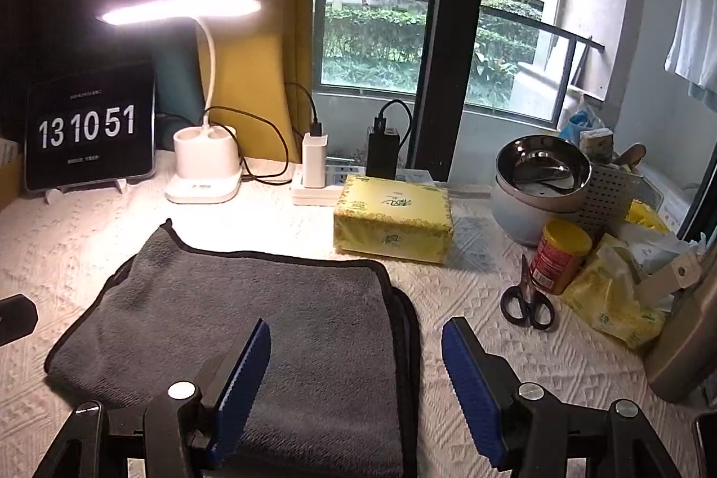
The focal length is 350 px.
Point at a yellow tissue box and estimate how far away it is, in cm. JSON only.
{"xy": [395, 218], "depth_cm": 33.7}
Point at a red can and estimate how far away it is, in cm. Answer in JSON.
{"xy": [561, 258], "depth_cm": 30.6}
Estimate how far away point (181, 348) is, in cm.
23.6
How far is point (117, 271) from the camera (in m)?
0.302
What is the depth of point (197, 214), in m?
0.403
